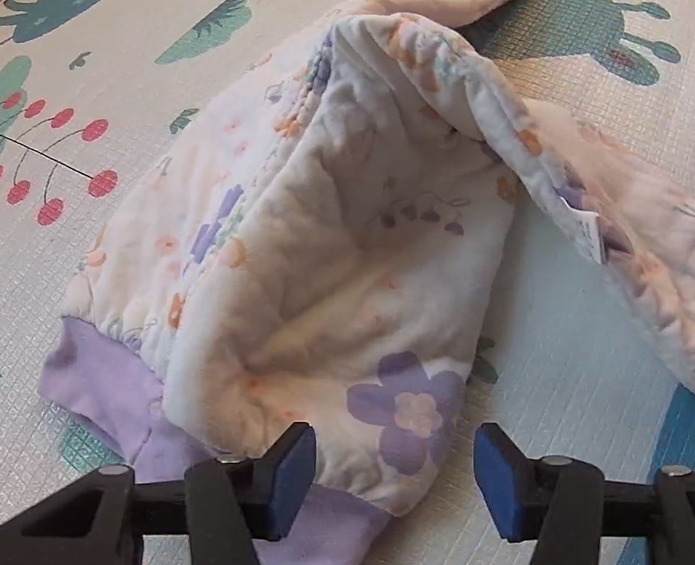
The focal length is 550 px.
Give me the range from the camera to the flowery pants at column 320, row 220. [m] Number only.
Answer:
0.230
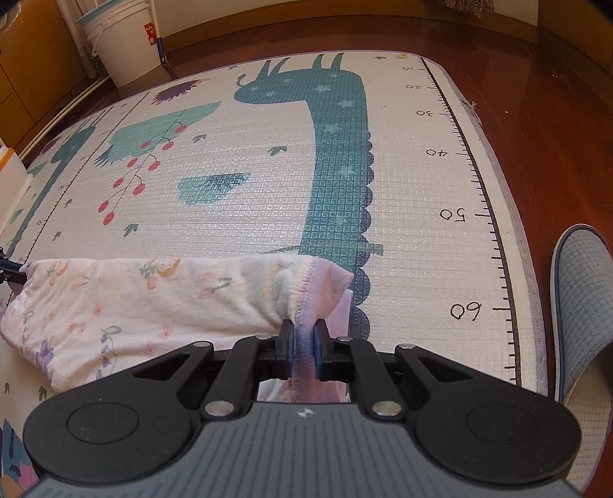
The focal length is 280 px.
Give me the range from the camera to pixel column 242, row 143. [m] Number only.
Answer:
0.384
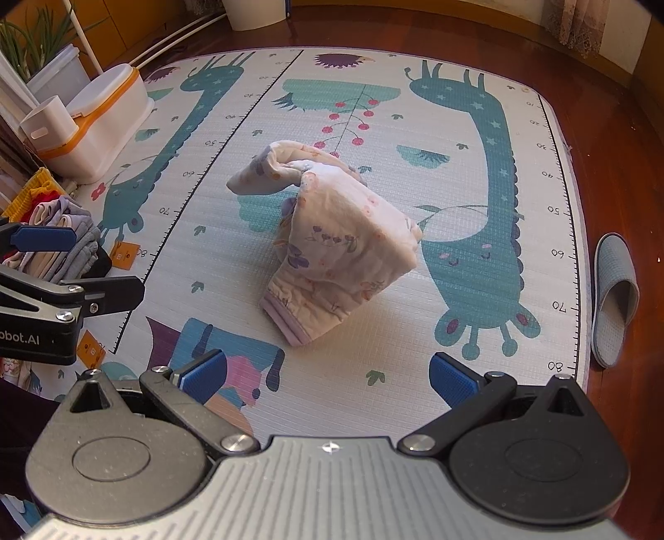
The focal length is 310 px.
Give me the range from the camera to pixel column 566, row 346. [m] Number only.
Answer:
0.377
